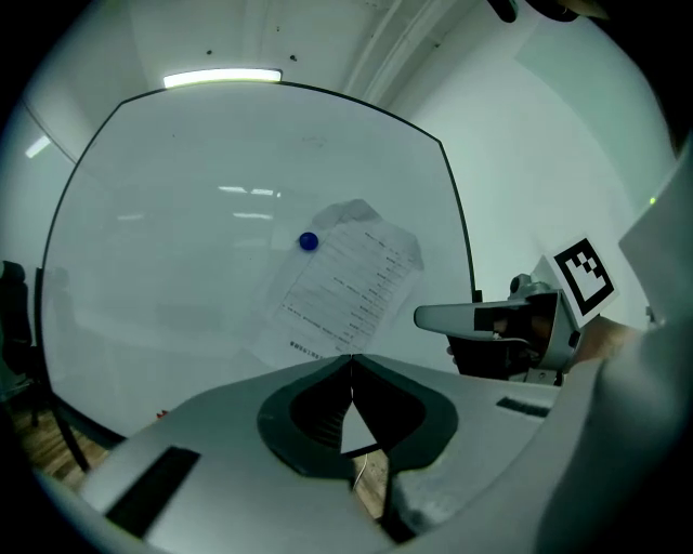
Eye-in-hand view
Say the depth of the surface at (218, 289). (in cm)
Roughly 20.0 cm
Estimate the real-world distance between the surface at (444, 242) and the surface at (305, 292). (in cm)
Roughly 35.5 cm
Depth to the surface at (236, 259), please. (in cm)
Roughly 21.5 cm
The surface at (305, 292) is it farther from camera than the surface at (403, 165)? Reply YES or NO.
NO
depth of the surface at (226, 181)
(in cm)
Roughly 22.0 cm
